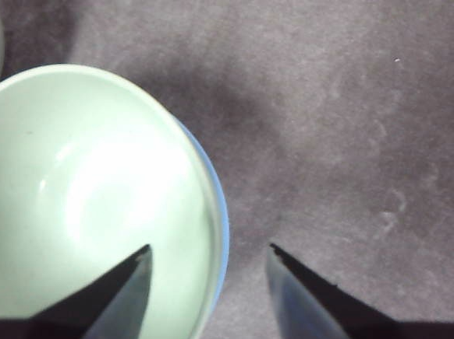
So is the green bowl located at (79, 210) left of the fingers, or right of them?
left
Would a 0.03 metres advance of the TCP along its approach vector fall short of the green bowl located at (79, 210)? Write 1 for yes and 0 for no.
1
